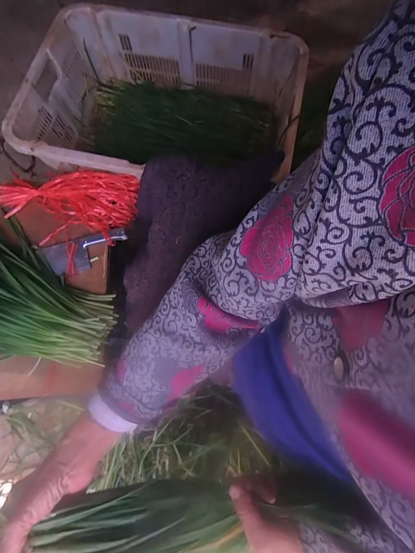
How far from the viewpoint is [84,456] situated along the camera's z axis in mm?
315

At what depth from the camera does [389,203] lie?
0.14m

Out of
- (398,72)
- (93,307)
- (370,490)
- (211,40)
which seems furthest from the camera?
(211,40)

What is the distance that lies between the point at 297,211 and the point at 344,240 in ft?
0.14

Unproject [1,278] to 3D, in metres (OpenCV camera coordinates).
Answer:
(-0.433, 0.004, 0.561)

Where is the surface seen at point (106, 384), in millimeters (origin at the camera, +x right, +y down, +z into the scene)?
(-118, 127, 314)

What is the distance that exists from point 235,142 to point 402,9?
2.413 feet

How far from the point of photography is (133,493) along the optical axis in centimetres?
32.1

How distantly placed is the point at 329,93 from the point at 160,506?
1254mm

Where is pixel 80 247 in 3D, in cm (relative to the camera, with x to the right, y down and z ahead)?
(-29.7, -7.0, 62.0)

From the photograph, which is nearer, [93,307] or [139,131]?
[93,307]

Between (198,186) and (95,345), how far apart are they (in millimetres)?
371

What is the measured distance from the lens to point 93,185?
63.8 cm

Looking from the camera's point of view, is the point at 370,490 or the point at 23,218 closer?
the point at 370,490

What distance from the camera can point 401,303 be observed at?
14.6cm

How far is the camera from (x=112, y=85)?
891mm

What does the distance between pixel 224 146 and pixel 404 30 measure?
2.412ft

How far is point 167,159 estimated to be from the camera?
1.411 feet

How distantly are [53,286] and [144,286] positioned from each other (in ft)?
0.98

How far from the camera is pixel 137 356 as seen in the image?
0.31m

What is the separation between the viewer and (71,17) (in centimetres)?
76.6

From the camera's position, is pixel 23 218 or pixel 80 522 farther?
pixel 23 218

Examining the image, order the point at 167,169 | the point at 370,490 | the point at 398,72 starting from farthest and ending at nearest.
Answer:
the point at 167,169
the point at 370,490
the point at 398,72
